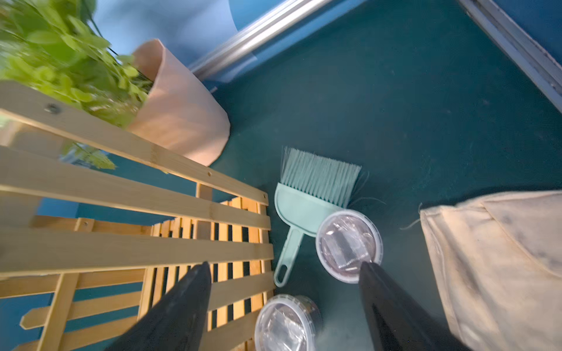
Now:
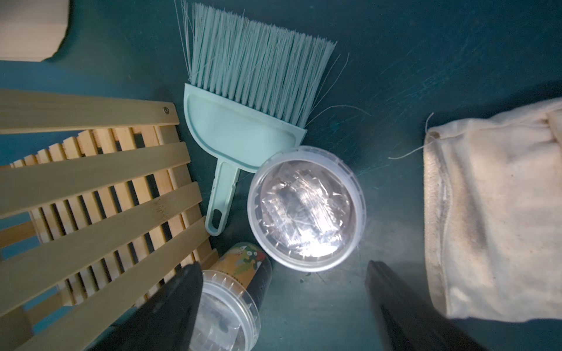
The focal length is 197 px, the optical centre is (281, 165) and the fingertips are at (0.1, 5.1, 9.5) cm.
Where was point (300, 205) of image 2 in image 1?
[345, 240]
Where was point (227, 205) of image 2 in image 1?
[292, 261]
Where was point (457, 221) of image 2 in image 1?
[453, 271]
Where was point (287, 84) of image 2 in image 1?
[335, 185]
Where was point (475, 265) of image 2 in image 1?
[478, 310]
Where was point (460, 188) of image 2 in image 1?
[447, 247]
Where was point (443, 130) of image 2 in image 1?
[427, 210]
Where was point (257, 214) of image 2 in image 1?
[321, 247]
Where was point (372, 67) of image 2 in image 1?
[382, 178]
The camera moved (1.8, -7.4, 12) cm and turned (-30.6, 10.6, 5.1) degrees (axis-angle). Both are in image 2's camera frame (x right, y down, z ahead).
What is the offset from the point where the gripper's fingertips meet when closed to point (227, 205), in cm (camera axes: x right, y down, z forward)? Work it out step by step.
In image 1: (292, 261)
Lens distortion: small, but non-square pixels can throw off triangulation
Depth ≈ 19.8 cm
Right of the camera ≈ -5.4 cm
Down from the camera ≈ 3.8 cm
Offset = (right, down, depth) − fingertips = (-5.4, 3.8, 19.8) − (0.1, 5.1, 9.5) = (-5.5, -1.3, 10.3) cm
Between the fingers? no
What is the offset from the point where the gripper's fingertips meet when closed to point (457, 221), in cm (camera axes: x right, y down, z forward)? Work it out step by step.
In image 1: (453, 271)
Lens distortion: small
With the camera's turn undone = (453, 271) rotated by (30.6, -10.6, -5.1) degrees = (387, 141)
Disparity in y = 141 − 221 = -80 px
Pixels from centre = 141 − 165 = -24 px
Depth = (focal length × move down − pixels from centre × move ahead) ÷ disparity = (197 × (-7.4) − (-24) × 12) ÷ (-80) = (-1457.8 − (-288)) ÷ (-80) = -1169.8 ÷ (-80) = 14.6 cm
Right of the camera ≈ 13.1 cm
Down from the camera ≈ 3.9 cm
Offset = (right, down, depth) − fingertips = (13.1, 3.9, 14.6) − (0.1, 5.1, 9.5) = (13.0, -1.2, 5.1) cm
Between the fingers? no
